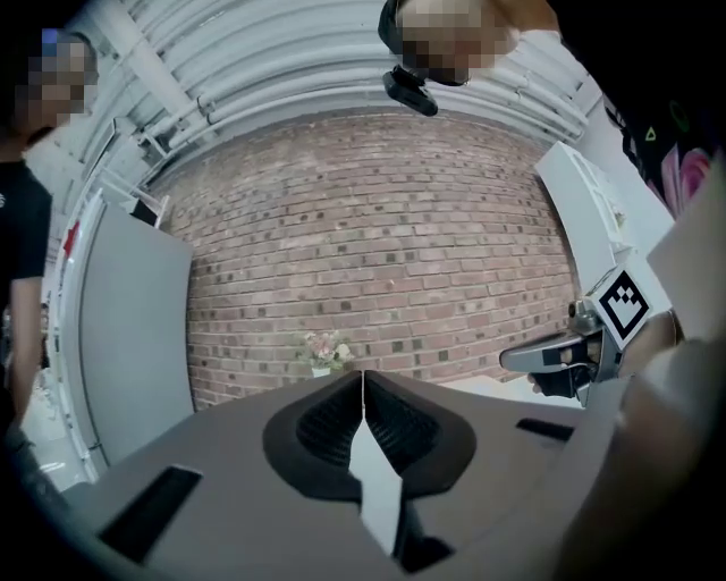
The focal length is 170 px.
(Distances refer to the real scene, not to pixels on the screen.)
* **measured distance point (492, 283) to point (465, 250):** 20.0 cm.
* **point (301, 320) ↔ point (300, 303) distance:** 7.1 cm.
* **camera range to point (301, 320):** 68.2 cm.
